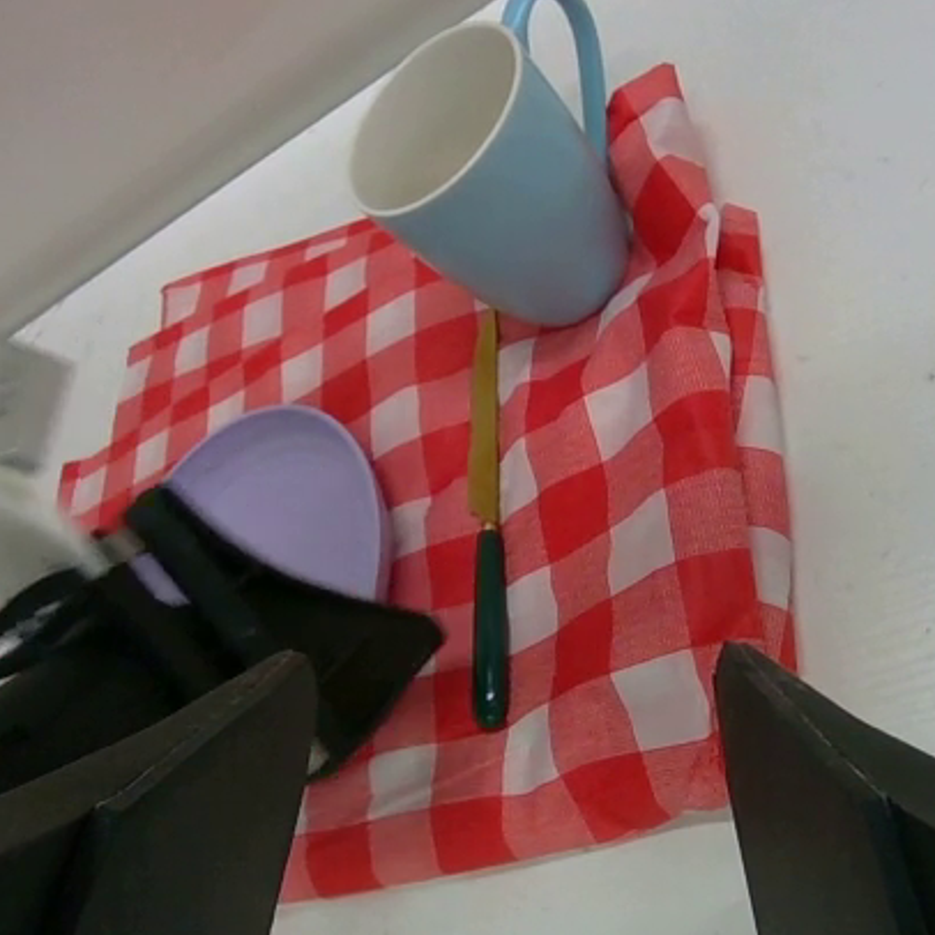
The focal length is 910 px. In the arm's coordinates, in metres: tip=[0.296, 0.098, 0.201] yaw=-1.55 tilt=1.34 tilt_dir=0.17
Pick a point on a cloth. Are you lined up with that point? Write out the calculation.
Cloth: pixel (641, 417)
Where the gripper would land if lowered straight down: (840, 801)
Gap right in the image: about -0.040 m
Gap up in the image: about 0.133 m
Image right, in the arm's axes = (cos(yaw), sin(yaw)) = (cos(-1.55), sin(-1.55)) = (0.021, -1.000)
Image up, in the arm's axes = (-sin(yaw), cos(yaw)) = (1.000, 0.021)
Move = gap right * image right + gap up * image up = -0.040 * (0.021, -1.000) + 0.133 * (1.000, 0.021) = (0.132, 0.043) m
Target = tip + move = (0.296, 0.098) + (0.132, 0.043) = (0.428, 0.141) m
Length of the move = sqrt(0.132^2 + 0.043^2) = 0.139 m
Lined up (within 0.02 m)? 0.139 >= 0.02, so no
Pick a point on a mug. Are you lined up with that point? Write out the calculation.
Mug: pixel (477, 169)
Where the gripper would land if lowered straight down: (840, 801)
Gap right in the image: about -0.058 m
Gap up in the image: about 0.198 m
Image right, in the arm's axes = (cos(yaw), sin(yaw)) = (cos(-1.55), sin(-1.55)) = (0.021, -1.000)
Image up, in the arm's axes = (-sin(yaw), cos(yaw)) = (1.000, 0.021)
Move = gap right * image right + gap up * image up = -0.058 * (0.021, -1.000) + 0.198 * (1.000, 0.021) = (0.197, 0.062) m
Target = tip + move = (0.296, 0.098) + (0.197, 0.062) = (0.493, 0.160) m
Length of the move = sqrt(0.197^2 + 0.062^2) = 0.207 m
Lined up (within 0.02 m)? 0.207 >= 0.02, so no
